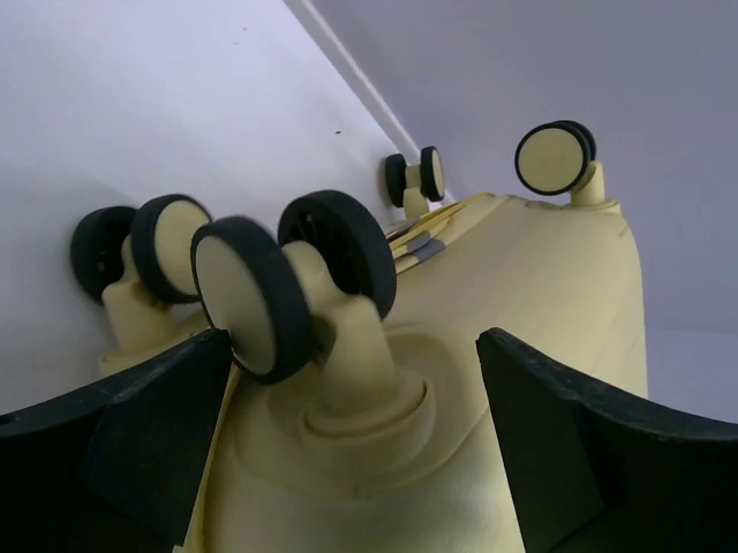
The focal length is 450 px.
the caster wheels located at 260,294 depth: 12 cm
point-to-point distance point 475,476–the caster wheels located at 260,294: 8 cm
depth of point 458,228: 29 cm
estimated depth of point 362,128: 42 cm
